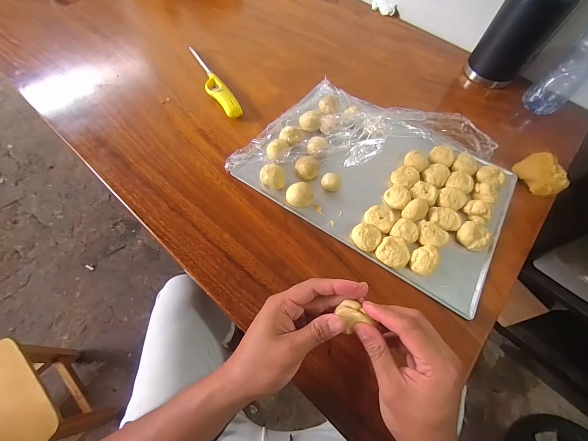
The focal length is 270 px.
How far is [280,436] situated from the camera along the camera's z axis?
450mm

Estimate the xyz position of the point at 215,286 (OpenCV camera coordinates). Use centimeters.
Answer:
(-11.5, 9.6, 38.8)

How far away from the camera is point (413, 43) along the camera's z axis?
2.378ft

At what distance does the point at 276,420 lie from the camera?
37.05 inches

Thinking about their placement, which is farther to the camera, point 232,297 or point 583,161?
point 583,161

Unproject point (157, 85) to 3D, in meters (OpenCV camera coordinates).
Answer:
(-0.308, -0.304, 0.599)

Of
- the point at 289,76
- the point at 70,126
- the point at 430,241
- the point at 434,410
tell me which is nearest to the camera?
the point at 434,410

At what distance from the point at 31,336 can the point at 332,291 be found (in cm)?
135.3

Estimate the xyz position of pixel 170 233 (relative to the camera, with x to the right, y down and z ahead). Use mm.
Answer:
(-196, 21, 422)

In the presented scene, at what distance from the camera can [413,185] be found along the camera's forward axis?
48.8cm

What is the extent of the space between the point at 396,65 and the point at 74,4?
0.897 m

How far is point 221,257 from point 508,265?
46.0 cm

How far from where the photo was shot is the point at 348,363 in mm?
359

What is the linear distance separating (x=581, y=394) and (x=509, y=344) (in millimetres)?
257

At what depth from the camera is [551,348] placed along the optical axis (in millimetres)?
967

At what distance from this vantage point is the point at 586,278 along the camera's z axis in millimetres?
665

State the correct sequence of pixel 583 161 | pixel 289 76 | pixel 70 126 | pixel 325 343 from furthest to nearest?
pixel 583 161 > pixel 289 76 > pixel 70 126 > pixel 325 343

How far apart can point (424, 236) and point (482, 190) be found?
159mm

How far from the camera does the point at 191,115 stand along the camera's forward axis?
55.6 cm

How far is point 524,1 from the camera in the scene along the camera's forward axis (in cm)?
55.5

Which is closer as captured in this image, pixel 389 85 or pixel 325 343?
pixel 325 343

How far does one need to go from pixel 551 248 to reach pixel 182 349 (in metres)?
0.950
